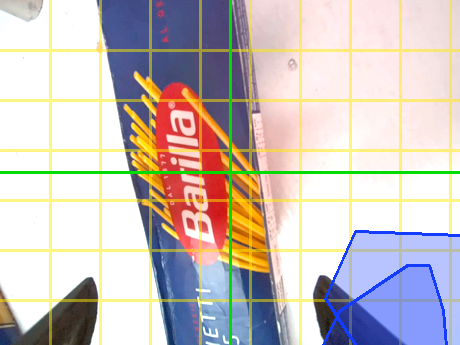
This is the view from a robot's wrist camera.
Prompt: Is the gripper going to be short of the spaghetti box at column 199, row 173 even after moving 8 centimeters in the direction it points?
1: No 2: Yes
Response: 1

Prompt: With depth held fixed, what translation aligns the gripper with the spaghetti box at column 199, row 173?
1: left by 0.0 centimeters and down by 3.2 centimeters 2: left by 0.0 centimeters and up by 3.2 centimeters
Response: 2

